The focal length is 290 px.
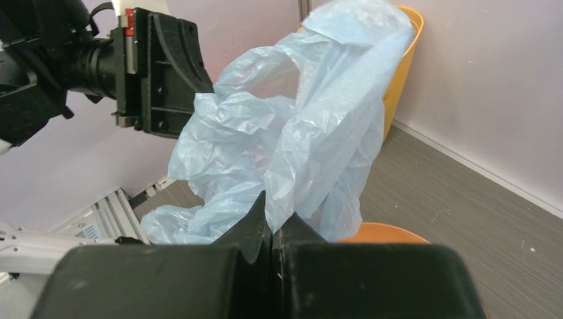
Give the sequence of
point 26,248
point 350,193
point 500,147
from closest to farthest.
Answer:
point 350,193 → point 26,248 → point 500,147

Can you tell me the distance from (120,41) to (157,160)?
2.186ft

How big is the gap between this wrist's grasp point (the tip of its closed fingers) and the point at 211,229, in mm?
39

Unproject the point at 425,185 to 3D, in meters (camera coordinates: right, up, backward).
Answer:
(0.355, -0.055, -0.689)

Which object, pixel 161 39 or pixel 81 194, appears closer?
pixel 161 39

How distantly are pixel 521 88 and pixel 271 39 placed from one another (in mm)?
628

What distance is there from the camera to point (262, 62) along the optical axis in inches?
6.76

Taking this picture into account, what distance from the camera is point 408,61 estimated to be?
22.78 inches

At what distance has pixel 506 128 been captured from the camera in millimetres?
609

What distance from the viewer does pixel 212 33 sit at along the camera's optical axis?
0.740 m

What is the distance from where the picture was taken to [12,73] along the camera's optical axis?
254mm

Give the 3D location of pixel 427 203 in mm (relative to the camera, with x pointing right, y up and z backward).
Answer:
(347, -94, -660)

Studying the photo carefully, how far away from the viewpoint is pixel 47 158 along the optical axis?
652 mm

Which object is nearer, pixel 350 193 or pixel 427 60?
pixel 350 193

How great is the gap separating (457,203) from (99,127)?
86.2 centimetres

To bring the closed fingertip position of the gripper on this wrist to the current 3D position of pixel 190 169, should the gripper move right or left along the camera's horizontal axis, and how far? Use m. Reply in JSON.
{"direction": "left", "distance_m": 0.050}

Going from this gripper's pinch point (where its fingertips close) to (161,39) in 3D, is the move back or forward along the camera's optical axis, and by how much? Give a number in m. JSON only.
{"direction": "forward", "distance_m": 0.077}

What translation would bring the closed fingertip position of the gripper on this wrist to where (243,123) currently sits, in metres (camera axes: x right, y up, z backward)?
(-0.017, 0.041, -0.018)

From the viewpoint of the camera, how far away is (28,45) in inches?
9.65

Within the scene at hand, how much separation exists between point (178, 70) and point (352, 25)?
14.7cm

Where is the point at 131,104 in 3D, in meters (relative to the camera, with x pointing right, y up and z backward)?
(-0.125, 0.050, -0.243)

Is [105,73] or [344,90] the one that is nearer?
[344,90]

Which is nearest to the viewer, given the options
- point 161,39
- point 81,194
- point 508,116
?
point 161,39

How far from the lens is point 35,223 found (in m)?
0.718

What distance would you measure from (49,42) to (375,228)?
1.356ft

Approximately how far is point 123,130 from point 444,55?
0.788 meters

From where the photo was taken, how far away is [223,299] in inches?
1.29
